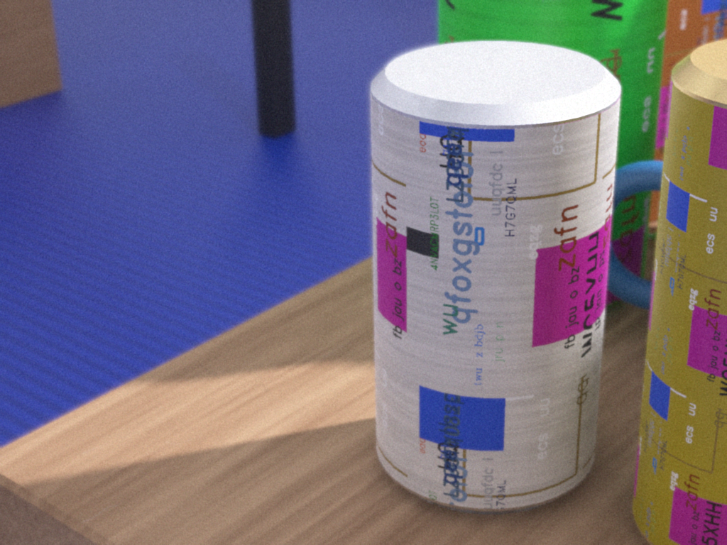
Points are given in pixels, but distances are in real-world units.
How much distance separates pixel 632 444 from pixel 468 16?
0.500 feet

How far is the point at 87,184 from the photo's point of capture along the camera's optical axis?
242.2 cm

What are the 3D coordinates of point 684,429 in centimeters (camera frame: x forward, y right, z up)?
(31.5, 8.1, -3.9)

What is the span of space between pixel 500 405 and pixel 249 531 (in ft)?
0.262

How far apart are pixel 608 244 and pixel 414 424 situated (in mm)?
73

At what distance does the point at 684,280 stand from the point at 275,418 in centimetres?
15.6

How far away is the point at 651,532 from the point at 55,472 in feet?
0.580

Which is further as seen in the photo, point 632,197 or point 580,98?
point 632,197

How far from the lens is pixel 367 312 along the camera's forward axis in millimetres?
472

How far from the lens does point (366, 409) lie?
1.347ft

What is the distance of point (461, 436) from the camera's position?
0.343 m

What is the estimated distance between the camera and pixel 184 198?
235.0 cm

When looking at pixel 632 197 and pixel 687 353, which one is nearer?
pixel 687 353

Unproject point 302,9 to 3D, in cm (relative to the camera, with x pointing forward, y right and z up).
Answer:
(365.1, -17.7, 76.5)

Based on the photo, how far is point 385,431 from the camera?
0.365 meters

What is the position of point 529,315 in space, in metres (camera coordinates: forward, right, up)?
(0.327, 0.043, -0.011)

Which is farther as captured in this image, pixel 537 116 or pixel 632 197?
pixel 632 197

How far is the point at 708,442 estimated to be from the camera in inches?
12.24

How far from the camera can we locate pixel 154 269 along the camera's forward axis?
207.1cm

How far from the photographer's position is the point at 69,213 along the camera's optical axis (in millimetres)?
2295
